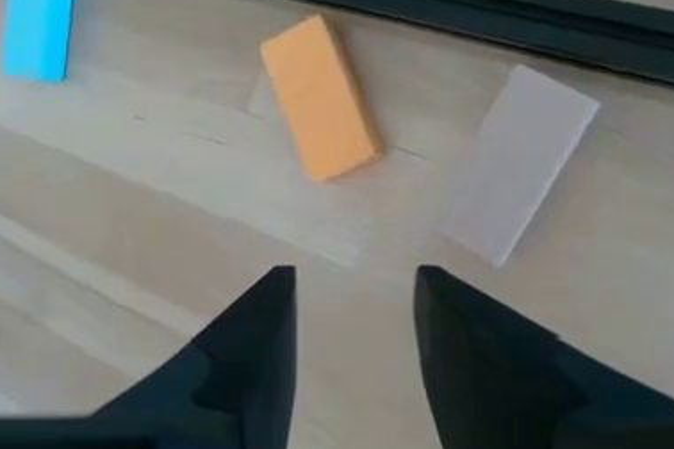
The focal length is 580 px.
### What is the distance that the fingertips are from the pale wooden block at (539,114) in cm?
10.4 cm.

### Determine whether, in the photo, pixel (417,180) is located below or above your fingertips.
Above.

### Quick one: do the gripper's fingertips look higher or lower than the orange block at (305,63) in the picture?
Lower.

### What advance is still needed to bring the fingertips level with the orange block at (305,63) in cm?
13.6 cm.

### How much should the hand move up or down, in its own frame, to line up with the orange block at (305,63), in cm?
2.4 cm up.

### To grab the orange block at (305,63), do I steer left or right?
Left.

